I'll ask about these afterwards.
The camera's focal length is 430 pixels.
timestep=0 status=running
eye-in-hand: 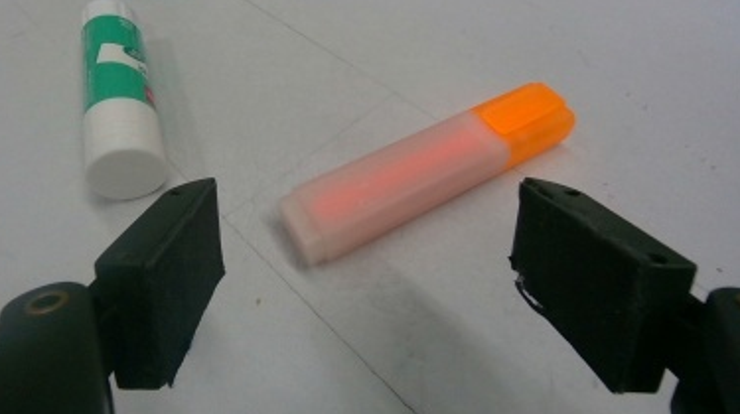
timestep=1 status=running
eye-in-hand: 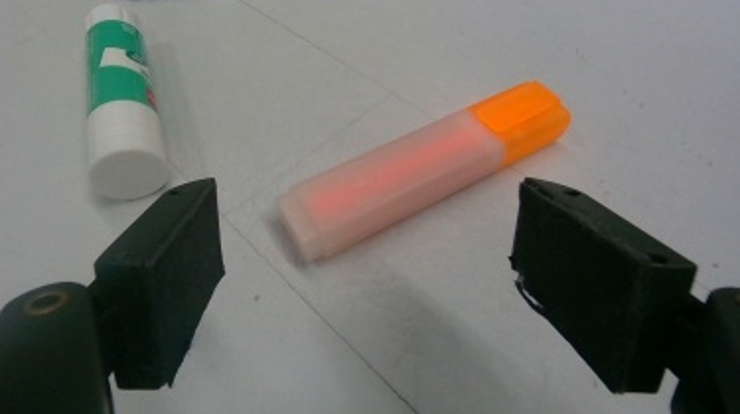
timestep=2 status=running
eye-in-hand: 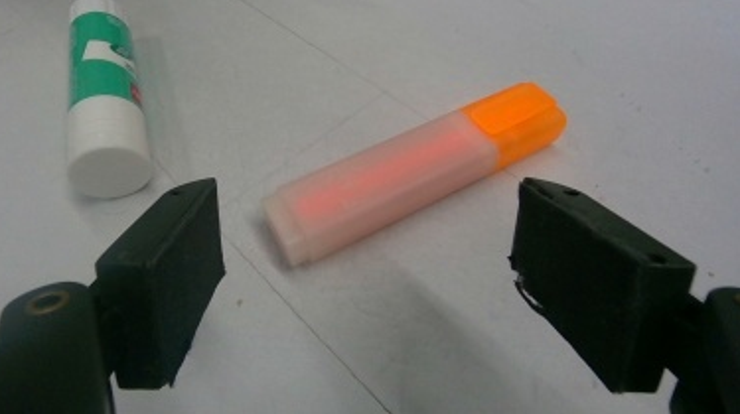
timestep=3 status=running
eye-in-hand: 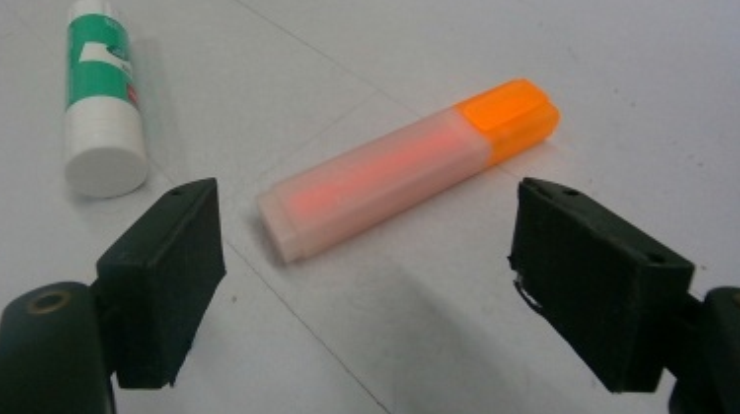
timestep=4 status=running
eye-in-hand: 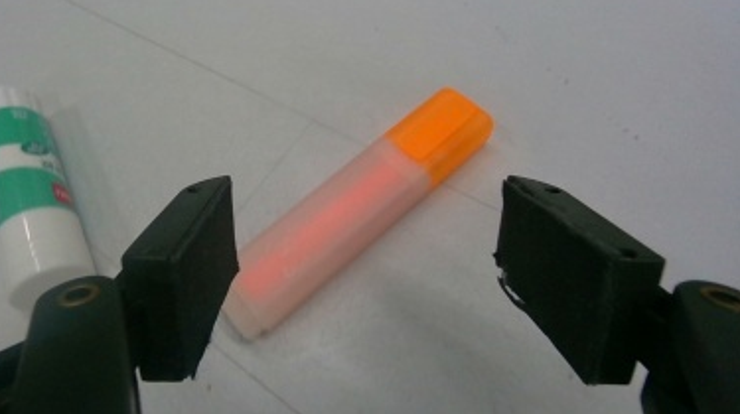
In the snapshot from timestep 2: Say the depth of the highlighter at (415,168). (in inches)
5.7in
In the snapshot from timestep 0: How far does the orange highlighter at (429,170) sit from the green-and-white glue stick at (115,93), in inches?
4.4in
